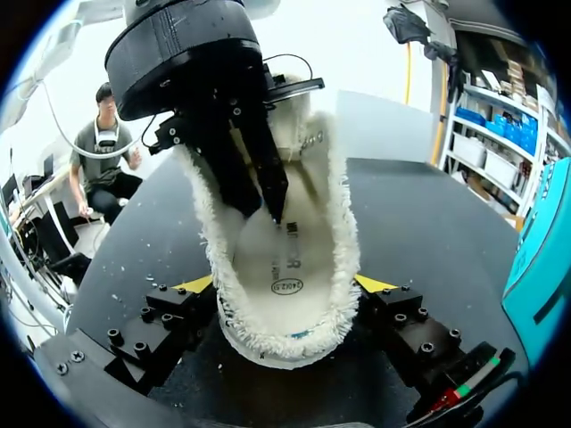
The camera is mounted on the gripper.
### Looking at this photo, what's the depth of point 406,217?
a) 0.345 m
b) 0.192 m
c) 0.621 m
b)

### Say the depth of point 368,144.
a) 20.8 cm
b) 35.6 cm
b)

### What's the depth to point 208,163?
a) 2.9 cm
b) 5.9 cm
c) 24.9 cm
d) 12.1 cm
d)

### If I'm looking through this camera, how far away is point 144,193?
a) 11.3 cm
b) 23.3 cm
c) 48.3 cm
b)

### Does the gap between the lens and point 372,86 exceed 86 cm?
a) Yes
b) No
a)

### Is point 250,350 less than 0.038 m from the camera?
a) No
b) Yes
a)

